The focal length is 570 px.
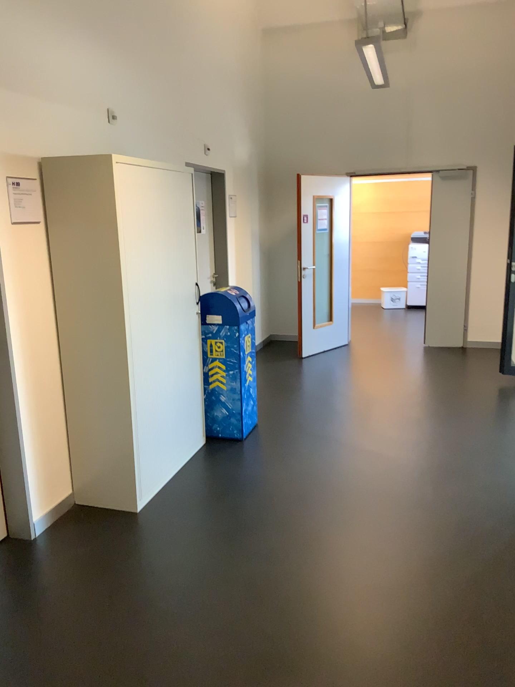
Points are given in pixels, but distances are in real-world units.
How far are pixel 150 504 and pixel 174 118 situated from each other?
2.98 meters

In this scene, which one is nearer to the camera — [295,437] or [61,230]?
[61,230]

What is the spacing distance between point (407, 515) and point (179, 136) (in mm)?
3347

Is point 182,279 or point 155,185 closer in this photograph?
point 155,185

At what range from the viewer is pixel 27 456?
2855 millimetres

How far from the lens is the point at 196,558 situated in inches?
106

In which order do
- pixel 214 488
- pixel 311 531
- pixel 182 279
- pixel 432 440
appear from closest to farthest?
pixel 311 531 < pixel 214 488 < pixel 182 279 < pixel 432 440

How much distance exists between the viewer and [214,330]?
3.95 m

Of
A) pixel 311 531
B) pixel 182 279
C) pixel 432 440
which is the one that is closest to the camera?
pixel 311 531

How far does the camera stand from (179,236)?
3557 mm

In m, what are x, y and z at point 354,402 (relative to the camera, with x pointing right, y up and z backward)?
(0.84, -0.57, -4.88)

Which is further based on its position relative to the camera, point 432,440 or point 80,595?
point 432,440

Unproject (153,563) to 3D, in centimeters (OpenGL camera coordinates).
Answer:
(-48, -106, -267)

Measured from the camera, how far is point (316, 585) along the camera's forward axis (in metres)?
2.48

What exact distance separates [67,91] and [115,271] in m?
1.04

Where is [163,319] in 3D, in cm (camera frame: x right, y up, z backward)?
(-55, 10, -340)

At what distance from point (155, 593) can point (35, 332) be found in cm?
137

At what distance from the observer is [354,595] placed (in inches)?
94.9

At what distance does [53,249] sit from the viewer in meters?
2.94

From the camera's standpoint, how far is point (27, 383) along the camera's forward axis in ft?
9.32

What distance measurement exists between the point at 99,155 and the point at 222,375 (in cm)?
170

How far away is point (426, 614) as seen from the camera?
7.50 ft

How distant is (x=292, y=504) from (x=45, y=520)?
4.35 ft
